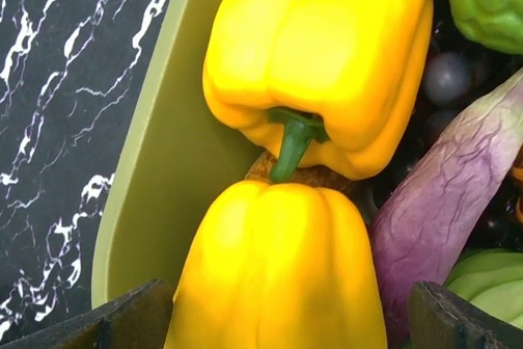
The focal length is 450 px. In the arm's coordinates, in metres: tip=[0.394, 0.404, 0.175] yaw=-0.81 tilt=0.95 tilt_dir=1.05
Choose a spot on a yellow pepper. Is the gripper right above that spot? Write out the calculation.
Yellow pepper: pixel (314, 60)
Going straight down, the gripper lands at: (289, 288)
Gap right in the picture: about 0.016 m
Gap up in the picture: about 0.068 m
Picture right, in the arm's axes = (cos(yaw), sin(yaw)) = (cos(-0.81), sin(-0.81)) = (0.689, -0.724)
Picture up, in the arm's axes = (-sin(yaw), cos(yaw)) = (0.724, 0.689)
Move = gap right * picture right + gap up * picture up = 0.016 * (0.689, -0.724) + 0.068 * (0.724, 0.689) = (0.060, 0.035) m
New position = tip + move = (0.394, 0.404) + (0.060, 0.035) = (0.454, 0.439) m
Distance to move = sqrt(0.060^2 + 0.035^2) = 0.069 m
Lined up (within 0.02 m)? 0.069 >= 0.02, so no
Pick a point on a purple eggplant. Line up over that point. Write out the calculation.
Purple eggplant: pixel (431, 211)
Going straight down, the gripper lands at: (289, 288)
Gap right in the picture: about 0.044 m
Gap up in the picture: about 0.026 m
Picture right, in the arm's axes = (cos(yaw), sin(yaw)) = (cos(-0.81), sin(-0.81)) = (0.689, -0.724)
Picture up, in the arm's axes = (-sin(yaw), cos(yaw)) = (0.724, 0.689)
Move = gap right * picture right + gap up * picture up = 0.044 * (0.689, -0.724) + 0.026 * (0.724, 0.689) = (0.049, -0.014) m
New position = tip + move = (0.394, 0.404) + (0.049, -0.014) = (0.443, 0.390) m
Distance to move = sqrt(0.049^2 + (-0.014)^2) = 0.051 m
Already lined up (within 0.02 m)? 0.051 >= 0.02, so no
